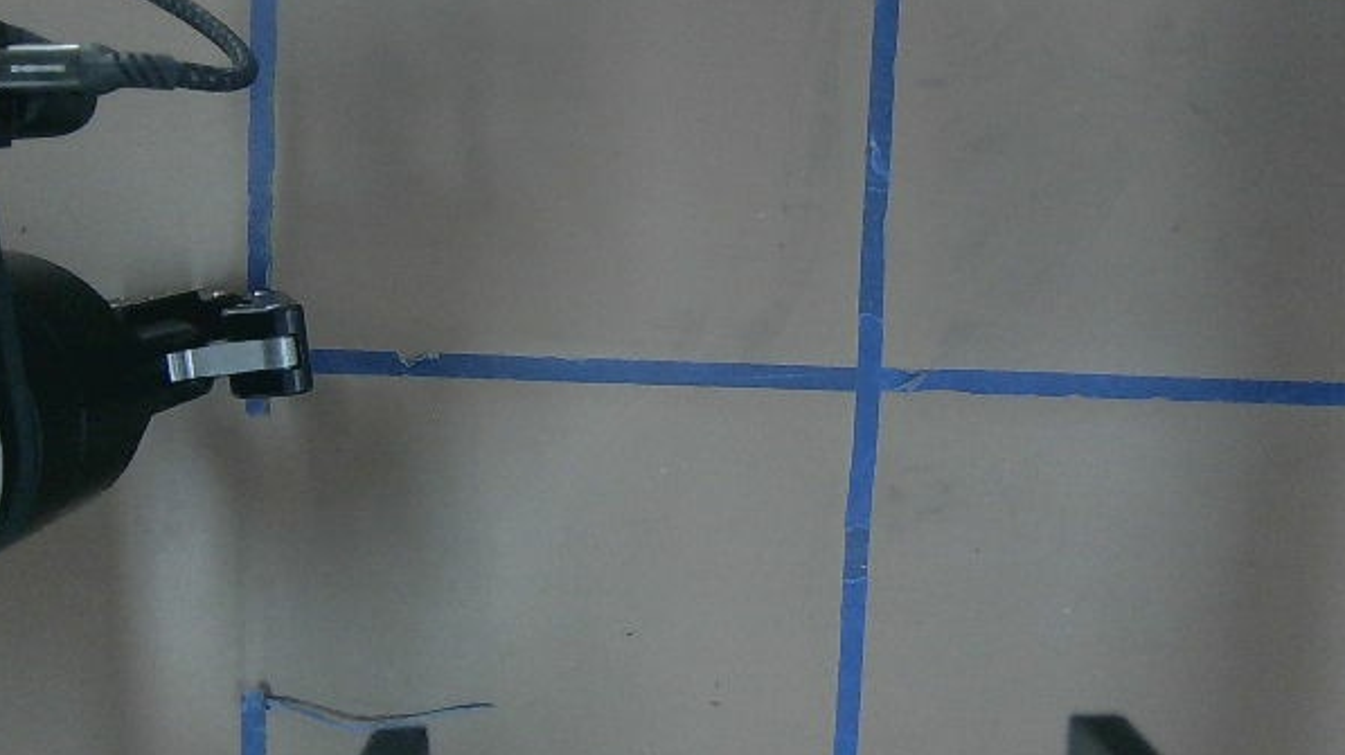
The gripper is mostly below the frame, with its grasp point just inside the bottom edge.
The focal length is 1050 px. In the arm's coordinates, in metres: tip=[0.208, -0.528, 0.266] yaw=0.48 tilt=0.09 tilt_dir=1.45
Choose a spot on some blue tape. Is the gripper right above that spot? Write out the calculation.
Blue tape: pixel (251, 704)
Spot straight below the gripper: (666, 490)
Gap right in the image ~ -0.176 m
Gap up in the image ~ -0.085 m
Image right, in the arm's axes = (cos(yaw), sin(yaw)) = (cos(0.48), sin(0.48)) = (0.887, 0.462)
Image up, in the arm's axes = (-sin(yaw), cos(yaw)) = (-0.462, 0.887)
Move = gap right * image right + gap up * image up = -0.176 * (0.887, 0.462) + (-0.085) * (-0.462, 0.887) = (-0.117, -0.157) m
Target = tip + move = (0.208, -0.528) + (-0.117, -0.157) = (0.091, -0.685) m
Length of the move = sqrt((-0.117)**2 + (-0.157)**2) = 0.196 m
Lined up (within 0.02 m)? 0.196 >= 0.02, so no
